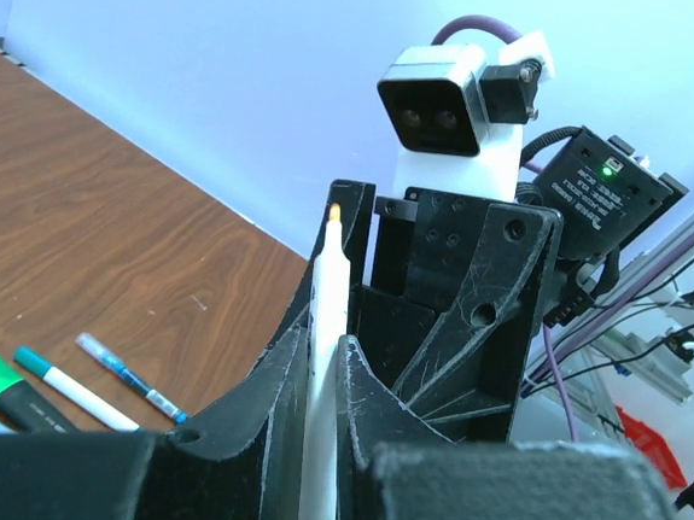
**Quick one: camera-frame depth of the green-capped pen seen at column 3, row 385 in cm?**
34.4

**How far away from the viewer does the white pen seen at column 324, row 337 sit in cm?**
15.3

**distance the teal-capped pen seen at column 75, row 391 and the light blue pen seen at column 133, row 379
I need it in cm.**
4.9

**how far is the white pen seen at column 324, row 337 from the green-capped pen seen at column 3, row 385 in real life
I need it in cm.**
32.0

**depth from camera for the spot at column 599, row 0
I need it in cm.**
59.4

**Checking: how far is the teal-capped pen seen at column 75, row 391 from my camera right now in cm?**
38.0

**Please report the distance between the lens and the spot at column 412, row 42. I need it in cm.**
65.3

